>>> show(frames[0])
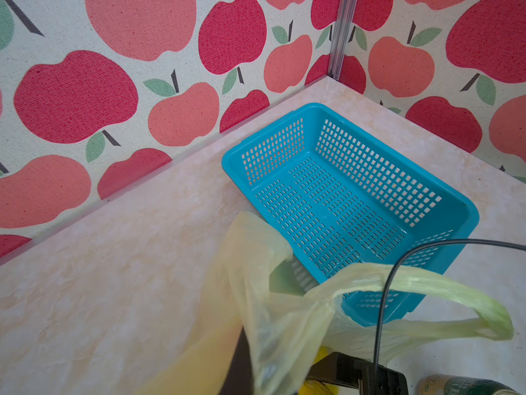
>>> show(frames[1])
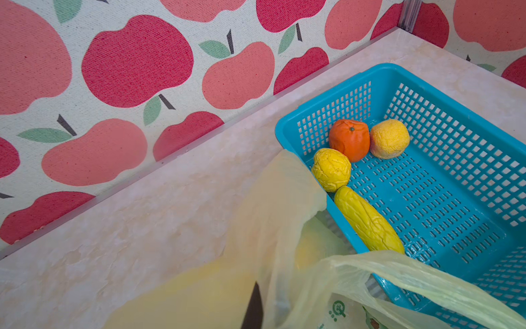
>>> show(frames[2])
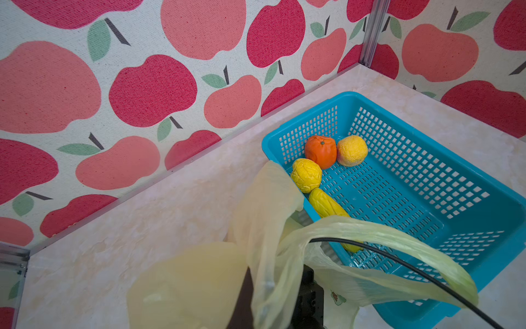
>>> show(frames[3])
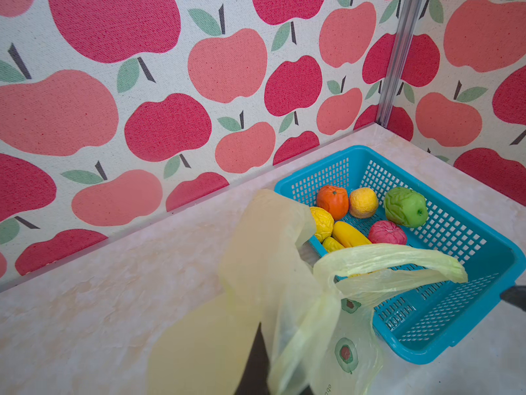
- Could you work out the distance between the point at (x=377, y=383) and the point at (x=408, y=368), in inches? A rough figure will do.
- about 2 inches
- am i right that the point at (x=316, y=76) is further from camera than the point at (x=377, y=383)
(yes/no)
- yes
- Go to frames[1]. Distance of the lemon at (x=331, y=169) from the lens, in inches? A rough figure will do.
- about 14 inches
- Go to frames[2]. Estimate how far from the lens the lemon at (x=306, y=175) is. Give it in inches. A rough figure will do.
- about 15 inches
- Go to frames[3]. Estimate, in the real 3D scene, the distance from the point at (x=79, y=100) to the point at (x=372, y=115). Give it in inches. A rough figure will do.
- about 33 inches
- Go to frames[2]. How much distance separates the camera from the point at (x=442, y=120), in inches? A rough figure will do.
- about 19 inches
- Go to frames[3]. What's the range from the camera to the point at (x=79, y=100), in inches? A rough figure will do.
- about 17 inches
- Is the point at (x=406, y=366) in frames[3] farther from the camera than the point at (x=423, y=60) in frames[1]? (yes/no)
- no
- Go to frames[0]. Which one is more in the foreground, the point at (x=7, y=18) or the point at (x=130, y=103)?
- the point at (x=7, y=18)
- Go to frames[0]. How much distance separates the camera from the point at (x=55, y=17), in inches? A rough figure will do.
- about 12 inches
